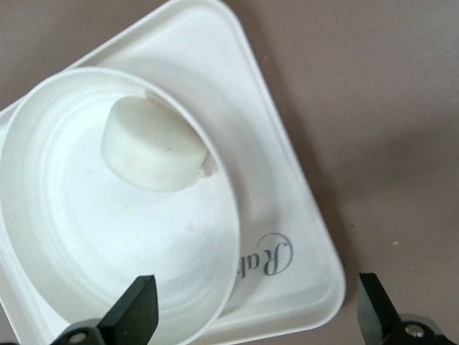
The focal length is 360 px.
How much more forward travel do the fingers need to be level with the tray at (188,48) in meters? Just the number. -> 0.080
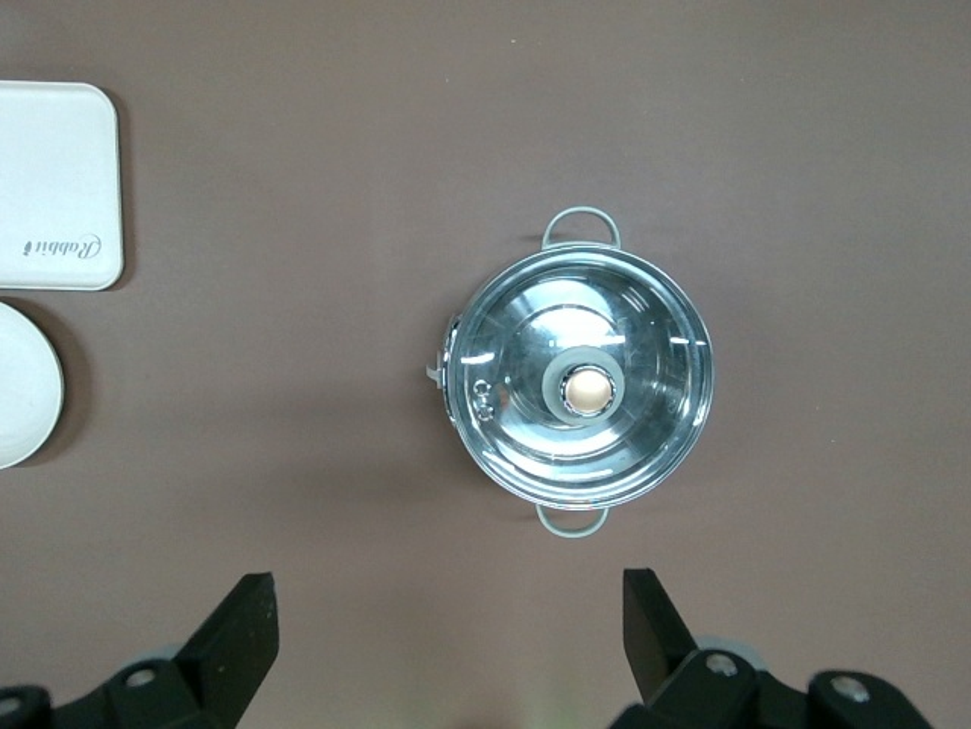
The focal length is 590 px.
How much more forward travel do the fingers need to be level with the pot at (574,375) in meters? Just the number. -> 0.331
